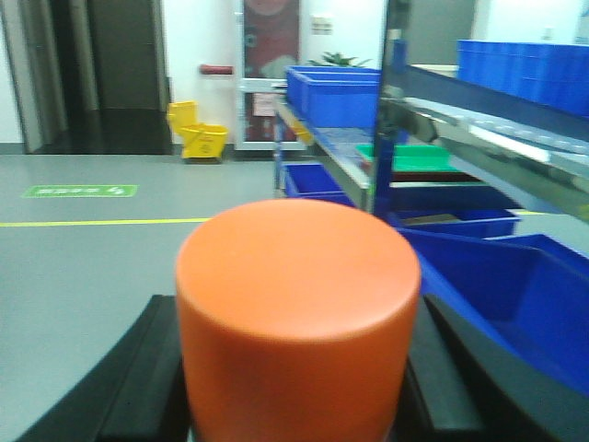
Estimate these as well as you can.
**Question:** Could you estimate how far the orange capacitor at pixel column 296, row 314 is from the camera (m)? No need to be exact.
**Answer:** Looks like 0.08 m.

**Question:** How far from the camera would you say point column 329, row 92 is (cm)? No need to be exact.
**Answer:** Point column 329, row 92 sits about 165 cm away.

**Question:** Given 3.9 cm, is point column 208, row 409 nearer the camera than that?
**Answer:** Nope.

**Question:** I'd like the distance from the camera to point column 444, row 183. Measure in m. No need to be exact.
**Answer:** 1.06 m or so.

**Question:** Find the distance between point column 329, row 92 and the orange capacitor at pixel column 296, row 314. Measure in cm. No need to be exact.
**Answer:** The distance is about 164 cm.

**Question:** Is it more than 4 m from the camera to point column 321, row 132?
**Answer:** Nope.

